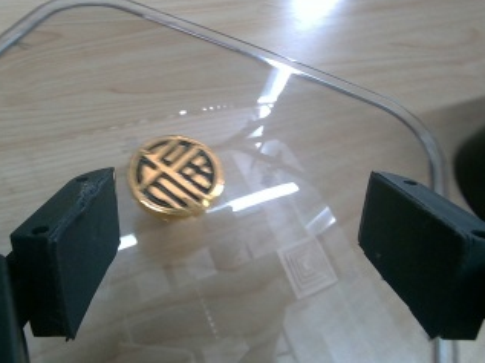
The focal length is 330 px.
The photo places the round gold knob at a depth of five inches.
